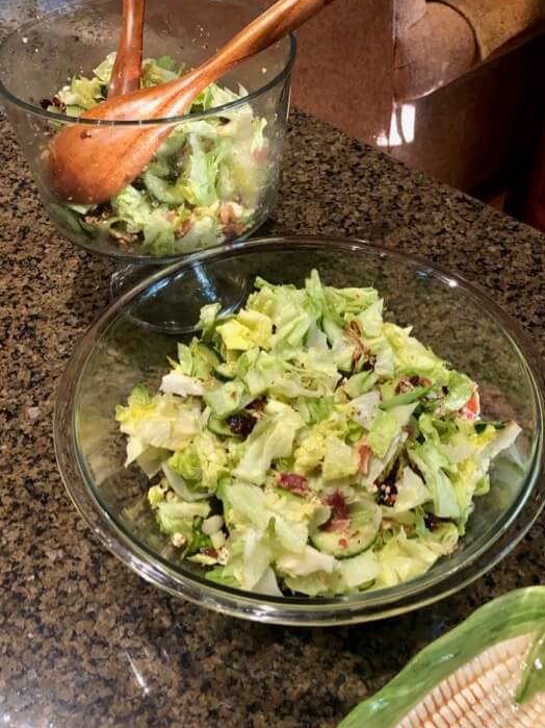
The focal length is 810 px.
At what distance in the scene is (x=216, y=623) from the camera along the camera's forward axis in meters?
0.63

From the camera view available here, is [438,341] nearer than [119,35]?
Yes

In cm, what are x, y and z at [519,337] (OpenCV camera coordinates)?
(21, -2, 70)

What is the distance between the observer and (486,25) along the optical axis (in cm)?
202

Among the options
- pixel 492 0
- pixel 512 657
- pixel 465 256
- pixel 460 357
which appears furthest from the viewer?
pixel 492 0

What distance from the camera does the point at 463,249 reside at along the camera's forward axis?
95 centimetres

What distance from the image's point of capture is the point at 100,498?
60 centimetres

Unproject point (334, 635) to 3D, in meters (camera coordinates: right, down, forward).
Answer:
(0.05, 0.20, 0.62)

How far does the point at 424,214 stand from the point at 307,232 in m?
0.15

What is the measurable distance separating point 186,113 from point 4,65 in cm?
26

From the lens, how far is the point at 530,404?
67 cm

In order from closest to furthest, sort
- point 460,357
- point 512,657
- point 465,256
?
point 512,657, point 460,357, point 465,256

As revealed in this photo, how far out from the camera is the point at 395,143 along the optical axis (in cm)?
216

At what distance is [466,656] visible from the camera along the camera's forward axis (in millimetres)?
561

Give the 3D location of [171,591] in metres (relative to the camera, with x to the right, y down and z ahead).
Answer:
(-0.07, 0.15, 0.54)

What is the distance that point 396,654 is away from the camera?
0.61 metres

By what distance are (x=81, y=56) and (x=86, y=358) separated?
0.49 metres

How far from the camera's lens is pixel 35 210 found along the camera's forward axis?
1038mm

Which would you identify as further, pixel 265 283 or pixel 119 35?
pixel 119 35

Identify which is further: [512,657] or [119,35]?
[119,35]

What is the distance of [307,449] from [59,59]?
2.10 feet

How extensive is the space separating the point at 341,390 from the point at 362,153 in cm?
54

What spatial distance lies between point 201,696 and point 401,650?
149mm
